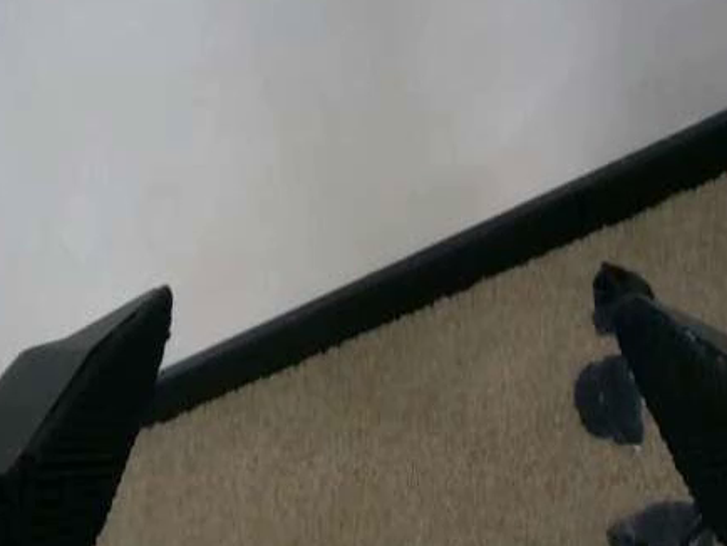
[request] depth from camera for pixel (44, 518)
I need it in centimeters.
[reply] about 7.6 cm
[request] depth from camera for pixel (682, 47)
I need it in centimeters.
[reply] about 43.7 cm
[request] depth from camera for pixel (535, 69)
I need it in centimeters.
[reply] about 43.0 cm
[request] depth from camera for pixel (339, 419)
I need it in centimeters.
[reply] about 49.5 cm
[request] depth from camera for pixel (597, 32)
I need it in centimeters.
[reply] about 42.1 cm
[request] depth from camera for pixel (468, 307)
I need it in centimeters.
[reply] about 50.9 cm
